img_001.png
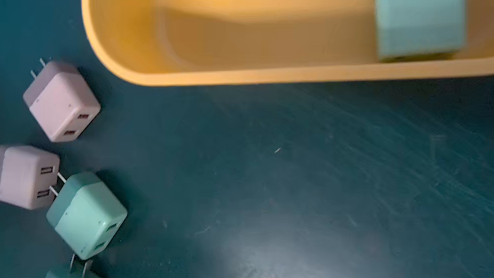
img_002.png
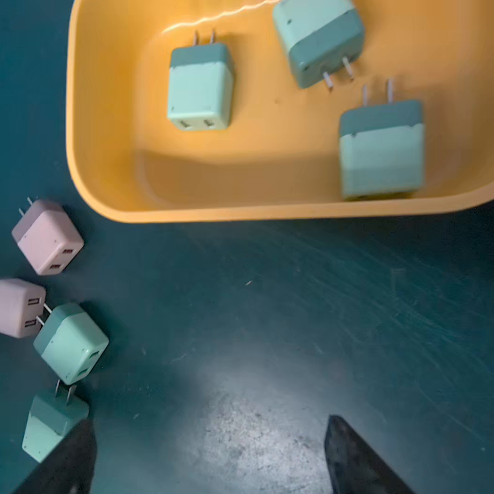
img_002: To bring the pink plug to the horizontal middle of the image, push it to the right.
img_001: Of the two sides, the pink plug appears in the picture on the left.
